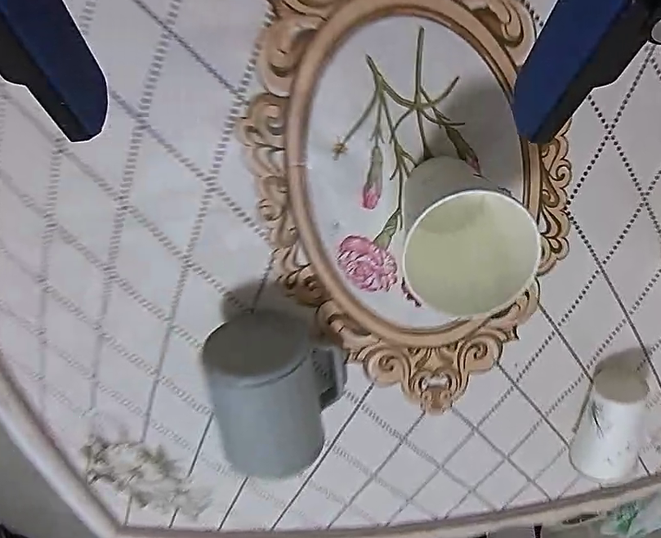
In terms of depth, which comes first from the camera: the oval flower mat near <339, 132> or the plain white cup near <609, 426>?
oval flower mat

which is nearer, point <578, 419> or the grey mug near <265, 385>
grey mug near <265, 385>

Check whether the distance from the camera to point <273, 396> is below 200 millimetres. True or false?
False.

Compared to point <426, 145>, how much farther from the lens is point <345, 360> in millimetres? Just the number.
93

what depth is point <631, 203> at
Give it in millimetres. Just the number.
319

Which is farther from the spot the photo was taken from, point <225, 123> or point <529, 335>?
point <529, 335>

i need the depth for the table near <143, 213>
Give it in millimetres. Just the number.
336

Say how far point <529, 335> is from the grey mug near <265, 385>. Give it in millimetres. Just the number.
213

